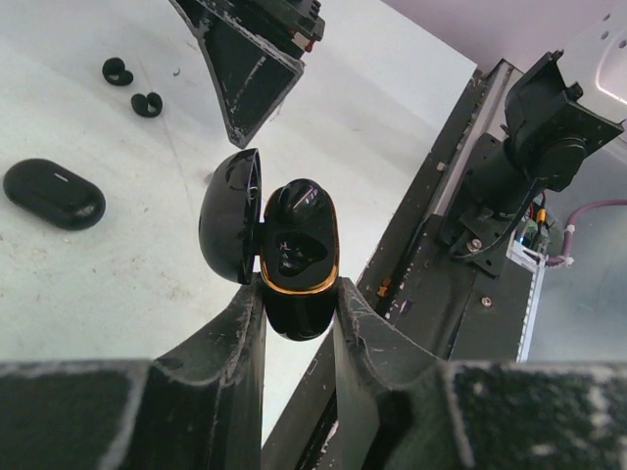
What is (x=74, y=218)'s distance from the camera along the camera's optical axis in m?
0.28

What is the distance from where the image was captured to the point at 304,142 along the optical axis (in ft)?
1.36

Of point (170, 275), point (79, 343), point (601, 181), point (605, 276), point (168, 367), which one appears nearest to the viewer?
point (168, 367)

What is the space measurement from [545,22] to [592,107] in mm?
364

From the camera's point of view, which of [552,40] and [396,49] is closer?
[396,49]

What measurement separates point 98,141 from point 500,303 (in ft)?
1.23

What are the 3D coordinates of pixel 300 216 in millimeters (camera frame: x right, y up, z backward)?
(-4, 5, -128)

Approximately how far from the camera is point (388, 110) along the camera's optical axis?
489 millimetres

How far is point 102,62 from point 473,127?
1.383 ft

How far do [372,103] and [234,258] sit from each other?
417 mm

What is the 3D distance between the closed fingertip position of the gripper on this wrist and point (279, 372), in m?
0.16

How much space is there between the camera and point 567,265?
443mm

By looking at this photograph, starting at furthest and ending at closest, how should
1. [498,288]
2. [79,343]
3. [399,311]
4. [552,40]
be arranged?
[552,40], [498,288], [399,311], [79,343]

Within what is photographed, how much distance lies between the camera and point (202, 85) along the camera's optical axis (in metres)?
0.41

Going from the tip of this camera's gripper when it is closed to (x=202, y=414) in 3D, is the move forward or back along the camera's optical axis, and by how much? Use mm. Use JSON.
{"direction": "back", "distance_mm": 100}

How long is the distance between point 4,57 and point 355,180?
321 millimetres

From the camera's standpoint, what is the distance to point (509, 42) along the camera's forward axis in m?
0.63

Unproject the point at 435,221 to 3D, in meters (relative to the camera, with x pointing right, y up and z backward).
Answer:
(0.119, 0.013, -0.413)

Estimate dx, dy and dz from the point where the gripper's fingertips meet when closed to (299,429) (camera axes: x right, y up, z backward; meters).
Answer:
(-0.006, -0.110, -0.127)

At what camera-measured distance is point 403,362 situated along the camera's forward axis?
0.253 ft

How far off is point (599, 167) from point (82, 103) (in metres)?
0.63

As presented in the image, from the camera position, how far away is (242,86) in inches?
10.77

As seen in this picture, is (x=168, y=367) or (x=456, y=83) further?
(x=456, y=83)

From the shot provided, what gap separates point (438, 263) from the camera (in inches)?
15.23

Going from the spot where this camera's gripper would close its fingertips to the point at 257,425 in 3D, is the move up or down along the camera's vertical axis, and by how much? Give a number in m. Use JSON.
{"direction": "down", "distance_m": 0.030}

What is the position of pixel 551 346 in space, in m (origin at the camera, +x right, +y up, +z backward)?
(0.217, -0.102, -0.383)

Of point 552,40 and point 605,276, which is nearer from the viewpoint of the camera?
point 605,276
